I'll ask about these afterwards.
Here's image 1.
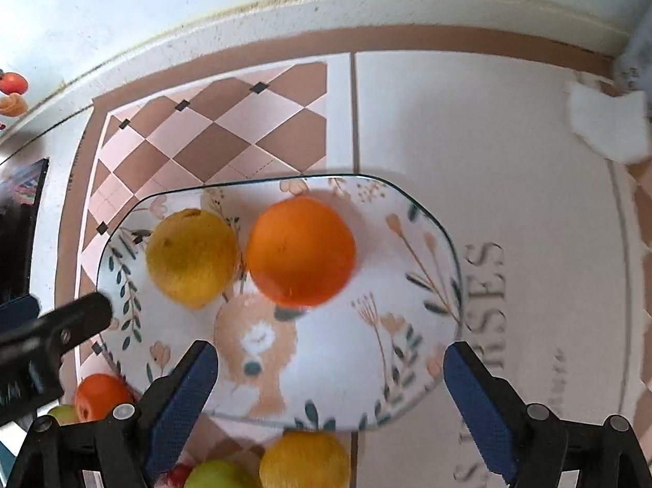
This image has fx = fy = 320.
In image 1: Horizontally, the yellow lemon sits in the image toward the left.
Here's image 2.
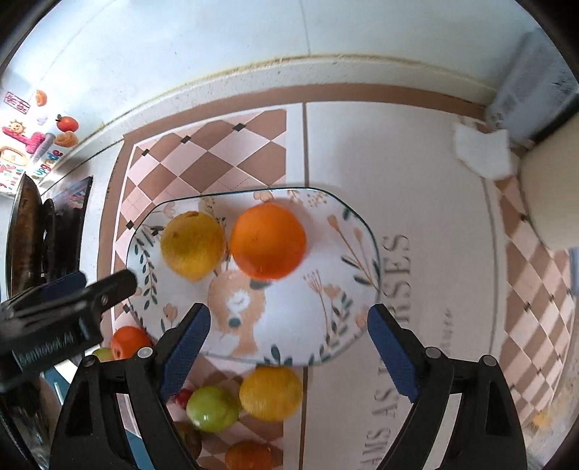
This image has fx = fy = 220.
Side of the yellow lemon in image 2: left.
